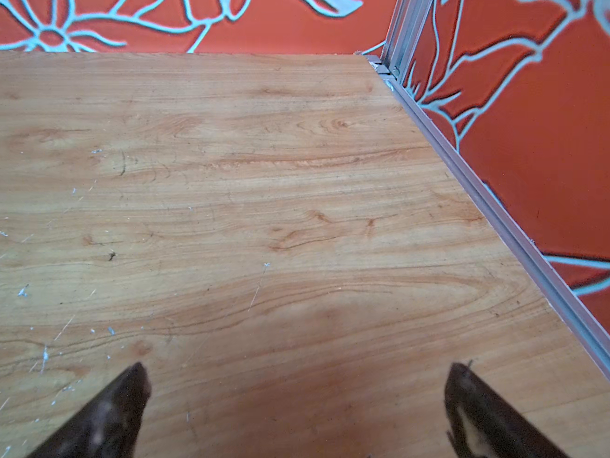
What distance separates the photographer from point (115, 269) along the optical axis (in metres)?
0.194

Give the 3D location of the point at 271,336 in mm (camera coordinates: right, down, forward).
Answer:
(-20, 57, 185)

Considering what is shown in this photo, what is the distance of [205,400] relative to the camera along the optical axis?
0.530ft

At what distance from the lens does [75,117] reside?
27.3 cm

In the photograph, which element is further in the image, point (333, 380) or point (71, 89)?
point (71, 89)

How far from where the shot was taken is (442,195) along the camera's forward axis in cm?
27.8

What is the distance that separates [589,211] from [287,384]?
284 mm

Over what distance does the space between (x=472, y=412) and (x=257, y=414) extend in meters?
0.109

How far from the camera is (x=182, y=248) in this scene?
0.210 m

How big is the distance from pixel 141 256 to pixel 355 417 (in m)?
0.155

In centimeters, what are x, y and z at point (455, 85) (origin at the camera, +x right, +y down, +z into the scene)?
(19.1, -17.1, 38.9)

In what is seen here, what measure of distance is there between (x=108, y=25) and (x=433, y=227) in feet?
1.405

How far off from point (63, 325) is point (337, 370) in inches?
6.00

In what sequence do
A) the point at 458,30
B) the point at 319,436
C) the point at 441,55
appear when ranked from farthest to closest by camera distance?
the point at 441,55, the point at 458,30, the point at 319,436

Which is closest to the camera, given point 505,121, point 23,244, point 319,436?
point 319,436

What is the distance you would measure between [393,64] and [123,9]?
37.5cm

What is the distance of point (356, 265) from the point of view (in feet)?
0.726

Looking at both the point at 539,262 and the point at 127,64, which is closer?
the point at 539,262

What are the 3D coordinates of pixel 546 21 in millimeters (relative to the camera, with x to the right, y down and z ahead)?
(220, -178, 278)

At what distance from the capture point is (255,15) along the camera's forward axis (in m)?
0.390

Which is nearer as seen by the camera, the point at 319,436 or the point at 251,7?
the point at 319,436

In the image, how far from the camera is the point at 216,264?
20.6cm

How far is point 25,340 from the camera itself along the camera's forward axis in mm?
164
